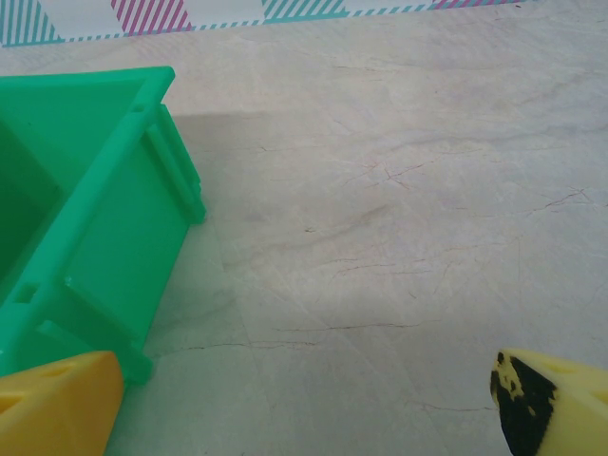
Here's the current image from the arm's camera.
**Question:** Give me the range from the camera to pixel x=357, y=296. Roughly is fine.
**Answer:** 7 in

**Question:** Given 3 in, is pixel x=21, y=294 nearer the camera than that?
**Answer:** No

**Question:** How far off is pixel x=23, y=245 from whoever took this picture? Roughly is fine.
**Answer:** 9 in

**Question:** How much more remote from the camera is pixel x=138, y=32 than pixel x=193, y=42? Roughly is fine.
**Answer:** 2 in

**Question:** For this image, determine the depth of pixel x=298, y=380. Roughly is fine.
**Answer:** 6 in

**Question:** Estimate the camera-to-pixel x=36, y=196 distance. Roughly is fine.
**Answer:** 9 in

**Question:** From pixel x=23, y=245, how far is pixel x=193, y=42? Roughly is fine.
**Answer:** 10 in

